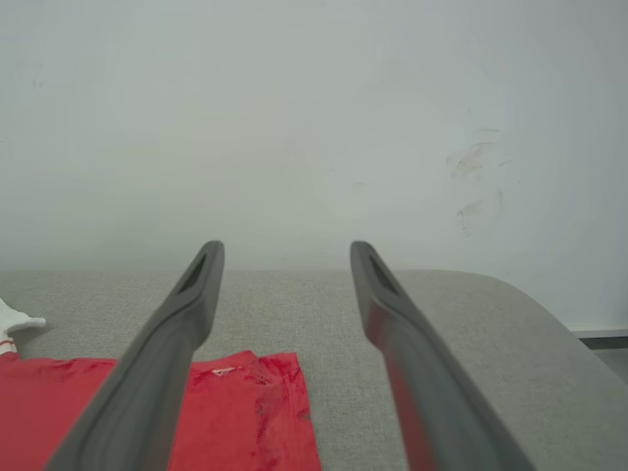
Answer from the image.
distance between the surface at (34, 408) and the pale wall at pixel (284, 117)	47.9 cm
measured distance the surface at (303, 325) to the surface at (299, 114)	34.7 cm
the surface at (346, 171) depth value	57.5 cm
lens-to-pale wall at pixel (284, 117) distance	52.6 cm
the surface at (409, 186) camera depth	59.8 cm
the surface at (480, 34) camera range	49.8 cm
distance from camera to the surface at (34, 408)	22.6 cm
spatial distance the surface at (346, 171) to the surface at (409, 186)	12.1 cm
